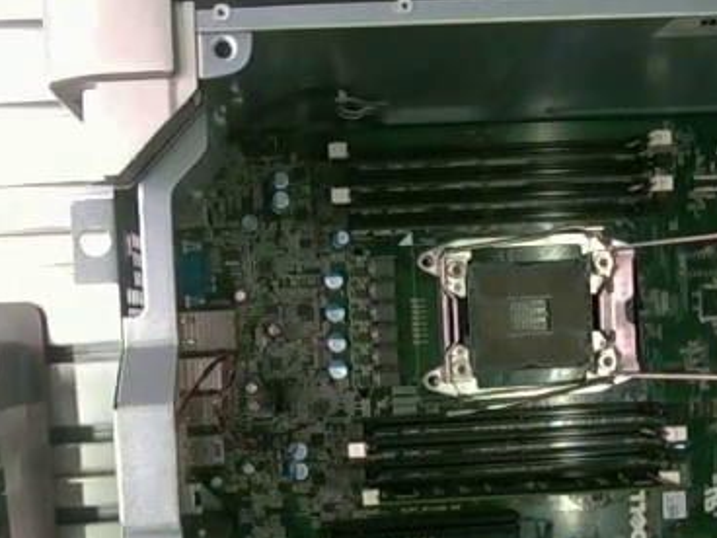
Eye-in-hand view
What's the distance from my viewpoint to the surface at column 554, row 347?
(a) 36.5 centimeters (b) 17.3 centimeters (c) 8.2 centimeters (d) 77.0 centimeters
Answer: a
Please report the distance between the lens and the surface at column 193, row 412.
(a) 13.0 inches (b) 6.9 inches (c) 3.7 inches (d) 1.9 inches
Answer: a
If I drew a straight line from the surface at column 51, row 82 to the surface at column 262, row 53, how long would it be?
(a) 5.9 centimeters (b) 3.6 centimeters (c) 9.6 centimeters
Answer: a
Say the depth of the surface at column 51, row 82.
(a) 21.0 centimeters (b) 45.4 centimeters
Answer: a
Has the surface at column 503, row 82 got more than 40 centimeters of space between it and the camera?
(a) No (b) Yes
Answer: a
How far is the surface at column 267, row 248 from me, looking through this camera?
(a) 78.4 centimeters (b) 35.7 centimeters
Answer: b
